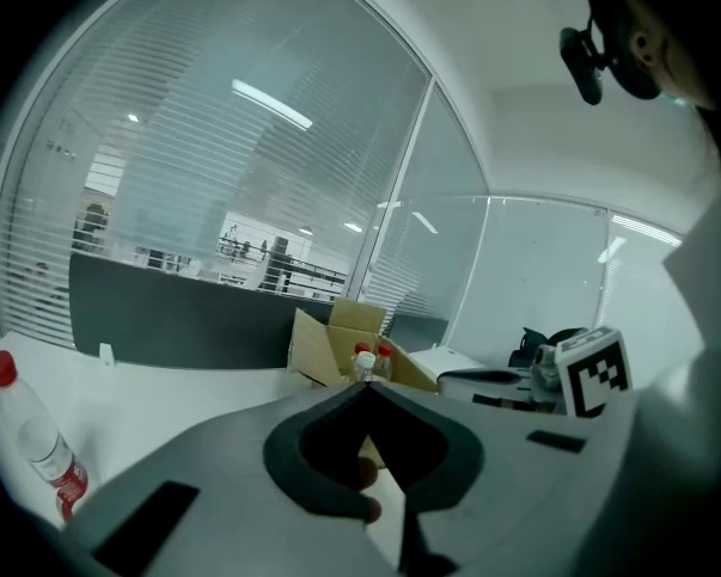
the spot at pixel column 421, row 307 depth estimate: 108.6 centimeters
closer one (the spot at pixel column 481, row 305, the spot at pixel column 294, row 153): the spot at pixel column 294, row 153
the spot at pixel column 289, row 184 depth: 47.2 centimeters
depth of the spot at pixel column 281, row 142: 41.2 centimeters
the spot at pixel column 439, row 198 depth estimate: 93.0 centimeters
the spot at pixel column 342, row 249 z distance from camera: 64.9 centimeters
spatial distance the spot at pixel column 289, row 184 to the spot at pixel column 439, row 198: 83.4 centimeters
